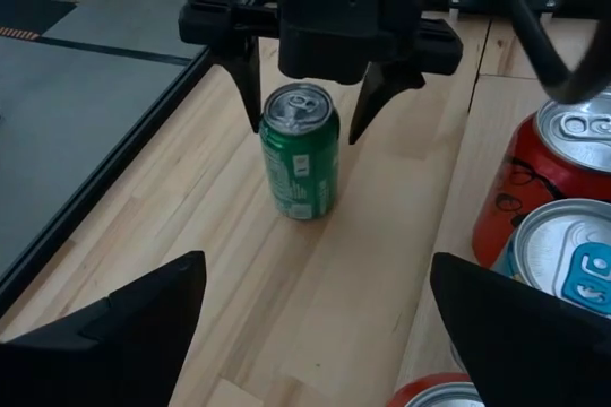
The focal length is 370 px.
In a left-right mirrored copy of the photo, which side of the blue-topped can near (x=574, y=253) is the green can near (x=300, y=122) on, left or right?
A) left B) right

B)

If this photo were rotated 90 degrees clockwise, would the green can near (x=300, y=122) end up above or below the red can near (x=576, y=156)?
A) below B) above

B)

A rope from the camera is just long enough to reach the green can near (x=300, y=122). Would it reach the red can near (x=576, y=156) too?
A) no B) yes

B)

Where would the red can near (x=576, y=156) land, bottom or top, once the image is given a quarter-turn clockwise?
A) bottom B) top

A)

